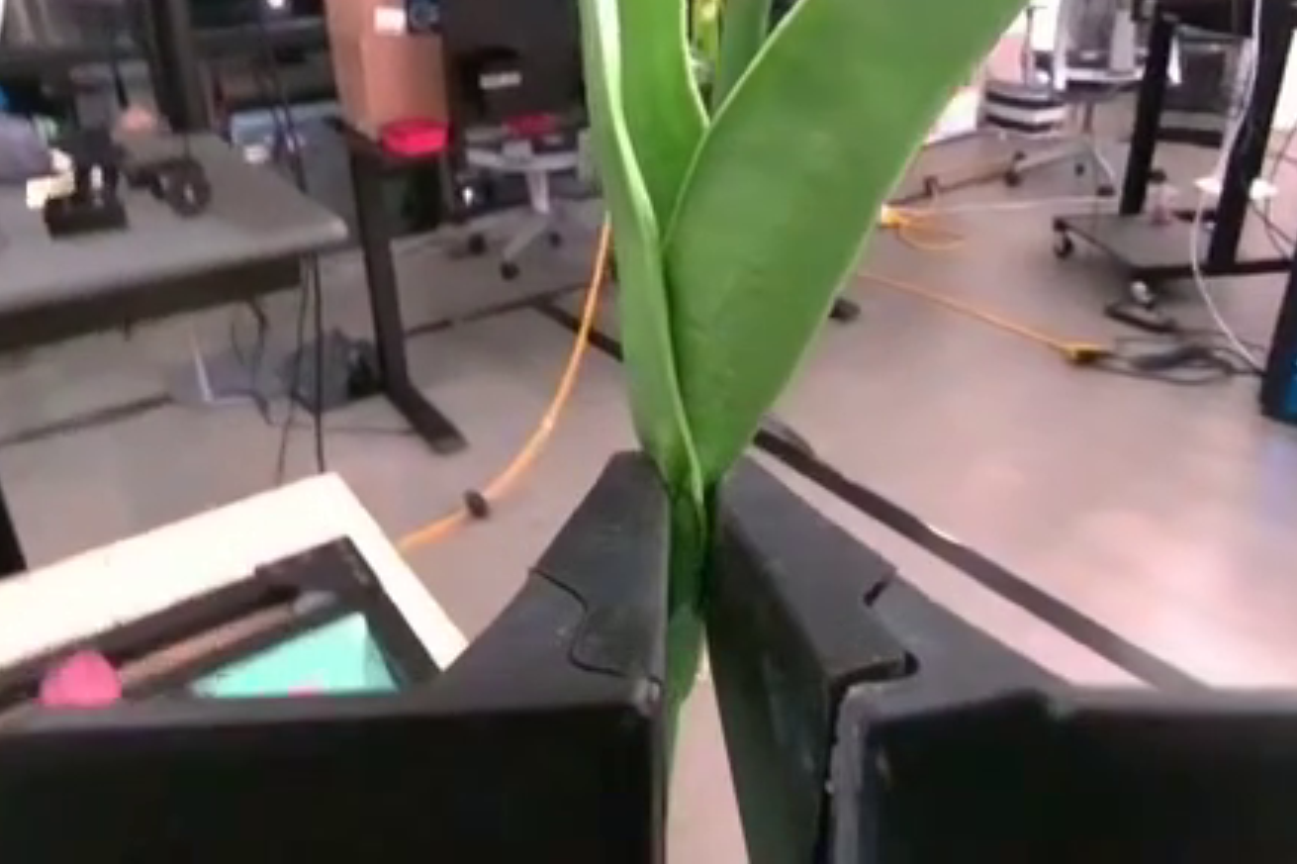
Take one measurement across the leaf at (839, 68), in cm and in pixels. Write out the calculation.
True size ~ 1.7 cm
Edge pixels: (779, 27), (926, 126)
Size in the image = sqrt((926 - 779)**2 + (126 - 27)**2) = 177 px
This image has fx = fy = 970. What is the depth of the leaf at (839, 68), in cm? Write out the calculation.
Depth = focal length * true size / size in the image = 970 * 1.7 / 177 = 9.3 cm
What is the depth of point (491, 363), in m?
2.915
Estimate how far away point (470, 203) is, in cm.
385.5
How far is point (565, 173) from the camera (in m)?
3.773
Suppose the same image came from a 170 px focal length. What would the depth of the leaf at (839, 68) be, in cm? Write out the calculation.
Depth = focal length * true size / size in the image = 170 * 1.7 / 177 = 1.6 cm
